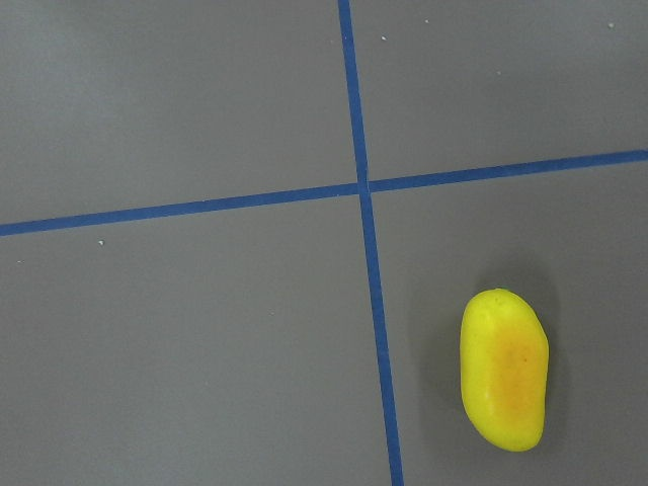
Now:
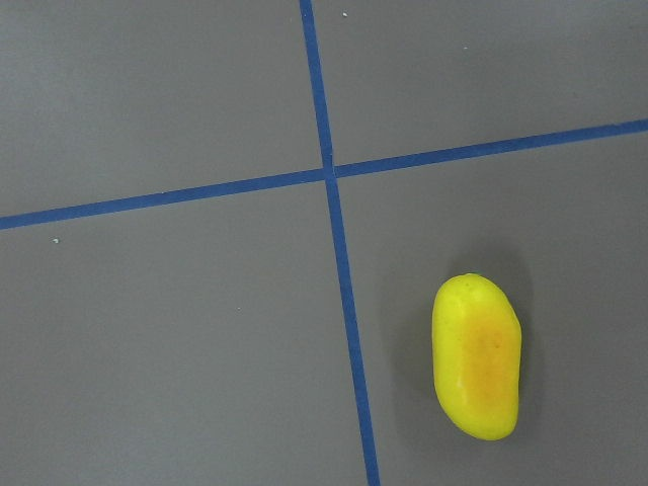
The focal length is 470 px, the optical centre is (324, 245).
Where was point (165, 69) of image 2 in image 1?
[211, 84]
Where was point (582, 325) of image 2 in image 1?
[607, 343]
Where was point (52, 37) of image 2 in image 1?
[105, 51]
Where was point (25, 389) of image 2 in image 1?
[66, 384]
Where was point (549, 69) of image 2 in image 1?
[580, 94]
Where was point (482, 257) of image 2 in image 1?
[510, 273]
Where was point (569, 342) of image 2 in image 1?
[594, 359]
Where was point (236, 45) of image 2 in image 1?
[279, 63]
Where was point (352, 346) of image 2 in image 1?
[381, 355]
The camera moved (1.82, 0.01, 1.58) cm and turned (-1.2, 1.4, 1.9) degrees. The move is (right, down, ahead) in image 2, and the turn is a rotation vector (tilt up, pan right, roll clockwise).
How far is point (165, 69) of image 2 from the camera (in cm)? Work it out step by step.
Same point in image 1: (211, 84)
Lens distortion: small
With the camera's turn undone = (211, 84) rotated by (1.2, -1.4, -1.9) degrees = (192, 76)
Shift in x = 192 − 165 = 27 px
Pixels from centre = 192 − 324 = -132 px
Depth = (focal length × move right − pixels from centre × move ahead) / shift = (470 × 1.82 − (-132) × 1.58) / 27 = (855.4 − (-208.56)) / 27 = 1063.96 / 27 = 39.4 cm
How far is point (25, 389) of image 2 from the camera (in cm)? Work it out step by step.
Same point in image 1: (66, 384)
Lens distortion: small
With the camera's turn undone = (66, 384) rotated by (1.2, -1.4, -1.9) degrees = (57, 384)
Shift in x = 57 − 25 = 32 px
Pixels from centre = 57 − 324 = -267 px
Depth = (focal length × move right − pixels from centre × move ahead) / shift = (470 × 1.82 − (-267) × 1.58) / 32 = (855.4 − (-421.86)) / 32 = 1277.26 / 32 = 39.9 cm
